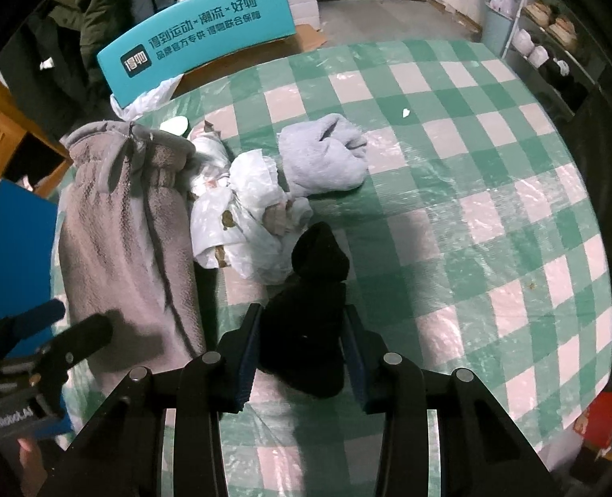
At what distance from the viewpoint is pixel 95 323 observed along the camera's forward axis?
0.093 m

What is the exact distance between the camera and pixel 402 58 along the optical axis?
0.172m

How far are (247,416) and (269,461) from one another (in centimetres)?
3.7

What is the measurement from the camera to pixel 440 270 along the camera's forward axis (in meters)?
0.146

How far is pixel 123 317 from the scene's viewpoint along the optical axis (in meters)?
0.112

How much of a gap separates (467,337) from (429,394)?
9.5 cm

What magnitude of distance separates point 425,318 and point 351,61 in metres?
0.222

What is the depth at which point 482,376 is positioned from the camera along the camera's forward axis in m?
0.119

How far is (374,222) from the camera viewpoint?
0.162 metres

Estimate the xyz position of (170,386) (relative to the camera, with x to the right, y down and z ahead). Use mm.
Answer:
(-44, 45, 63)

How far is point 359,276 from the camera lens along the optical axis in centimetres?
15.5

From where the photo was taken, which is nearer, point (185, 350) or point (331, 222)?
point (185, 350)

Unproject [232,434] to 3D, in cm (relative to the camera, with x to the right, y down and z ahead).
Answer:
(-5.0, 12.9, 13.1)

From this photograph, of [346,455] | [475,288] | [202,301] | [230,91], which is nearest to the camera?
[346,455]

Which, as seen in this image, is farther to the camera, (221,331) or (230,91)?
(230,91)

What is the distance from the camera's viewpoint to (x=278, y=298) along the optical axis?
0.385 feet

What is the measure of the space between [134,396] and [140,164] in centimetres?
10.4

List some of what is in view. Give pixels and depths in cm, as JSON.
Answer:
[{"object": "pouch", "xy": [123, 239], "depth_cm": 10.3}, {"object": "light grey cloth", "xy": [323, 154], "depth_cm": 13.2}, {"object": "crumpled white plastic bag", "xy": [247, 214], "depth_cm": 14.2}, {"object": "black sock", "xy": [311, 311], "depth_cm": 10.8}]
